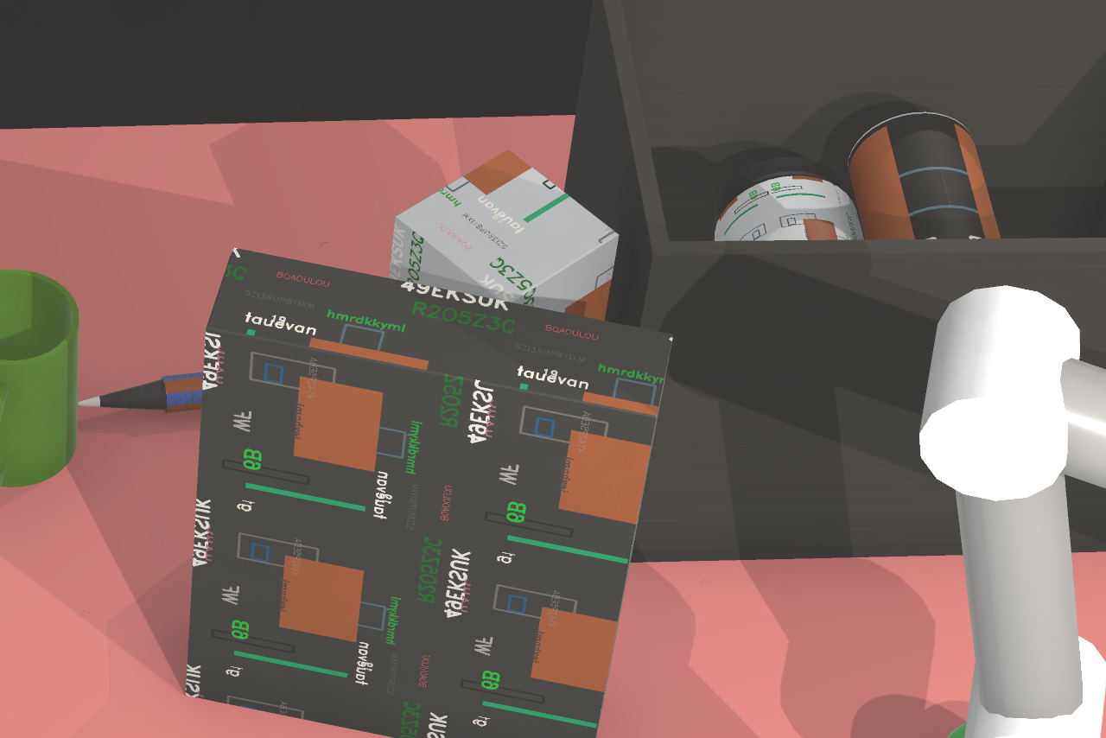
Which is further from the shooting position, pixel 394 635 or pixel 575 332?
pixel 394 635

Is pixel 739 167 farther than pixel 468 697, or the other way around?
pixel 739 167

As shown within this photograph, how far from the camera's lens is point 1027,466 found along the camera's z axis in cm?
138.4

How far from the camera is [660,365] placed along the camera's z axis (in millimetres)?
1575

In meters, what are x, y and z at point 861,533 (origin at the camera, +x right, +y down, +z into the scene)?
(0.156, 0.083, 1.839)

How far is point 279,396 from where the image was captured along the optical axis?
158.4 centimetres

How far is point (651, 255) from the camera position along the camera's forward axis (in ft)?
5.50

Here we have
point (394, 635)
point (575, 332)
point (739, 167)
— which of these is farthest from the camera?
point (739, 167)

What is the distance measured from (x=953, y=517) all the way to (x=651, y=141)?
250 mm

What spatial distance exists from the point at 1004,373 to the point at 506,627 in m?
0.37

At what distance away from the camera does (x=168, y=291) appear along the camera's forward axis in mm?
1930

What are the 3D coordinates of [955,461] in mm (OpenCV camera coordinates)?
(154, 35, 1389)

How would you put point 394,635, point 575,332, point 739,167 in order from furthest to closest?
point 739,167 → point 394,635 → point 575,332

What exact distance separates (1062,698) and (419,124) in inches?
26.36

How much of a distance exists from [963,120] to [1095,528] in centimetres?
22.5

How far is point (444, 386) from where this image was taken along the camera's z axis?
156.2 centimetres

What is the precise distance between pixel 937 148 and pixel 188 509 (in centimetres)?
41.7

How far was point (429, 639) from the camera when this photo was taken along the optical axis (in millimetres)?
1684

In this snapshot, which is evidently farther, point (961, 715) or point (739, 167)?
point (739, 167)

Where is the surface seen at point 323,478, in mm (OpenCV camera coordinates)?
(-102, 49, 1617)

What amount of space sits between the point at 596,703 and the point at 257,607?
0.16 meters

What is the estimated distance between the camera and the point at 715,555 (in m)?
1.84

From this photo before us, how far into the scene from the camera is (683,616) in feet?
5.95
